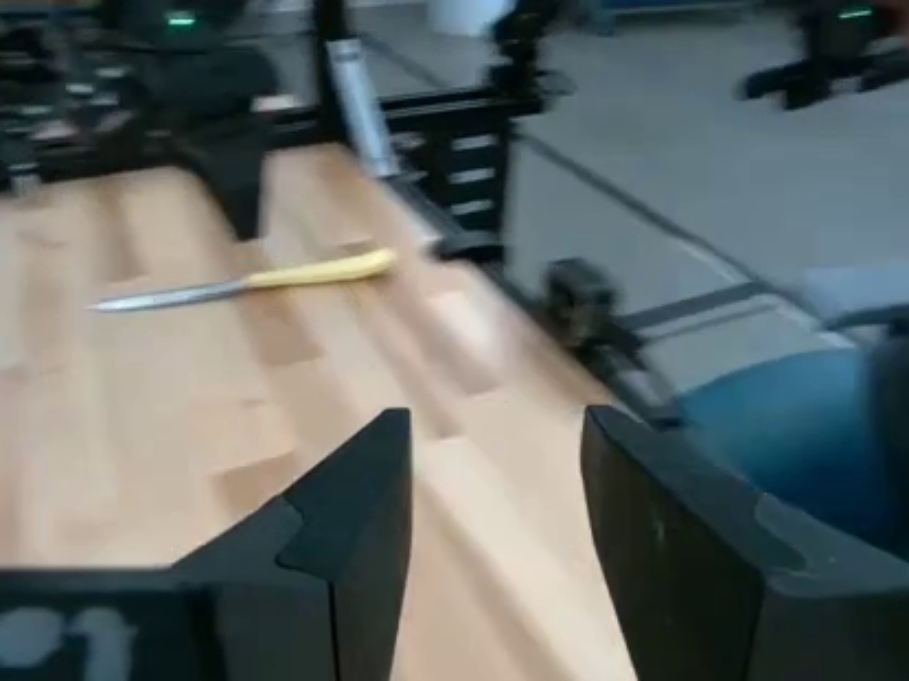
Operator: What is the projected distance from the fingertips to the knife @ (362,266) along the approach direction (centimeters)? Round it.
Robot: 43 cm
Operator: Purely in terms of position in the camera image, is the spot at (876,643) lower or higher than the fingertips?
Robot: lower
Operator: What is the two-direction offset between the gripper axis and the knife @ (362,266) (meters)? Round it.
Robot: 0.07 m left and 0.09 m down
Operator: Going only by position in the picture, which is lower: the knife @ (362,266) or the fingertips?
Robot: the fingertips
